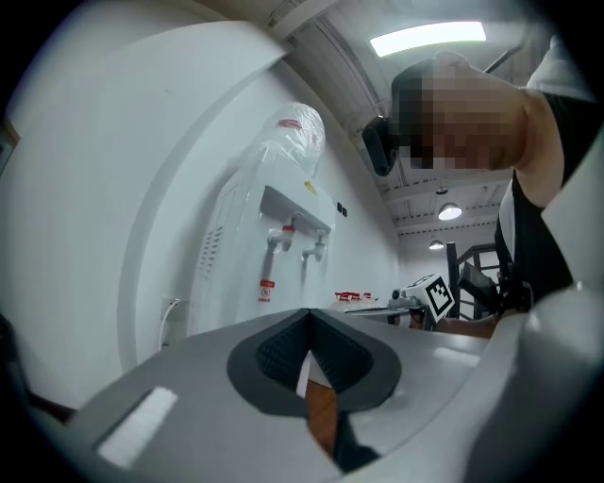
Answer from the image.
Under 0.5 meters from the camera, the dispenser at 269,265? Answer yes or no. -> yes
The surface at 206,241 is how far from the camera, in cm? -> 34.3
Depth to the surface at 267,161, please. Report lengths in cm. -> 26.3
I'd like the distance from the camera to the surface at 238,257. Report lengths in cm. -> 21.2
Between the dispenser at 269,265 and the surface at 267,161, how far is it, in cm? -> 21.5
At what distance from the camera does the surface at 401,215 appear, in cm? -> 463.2
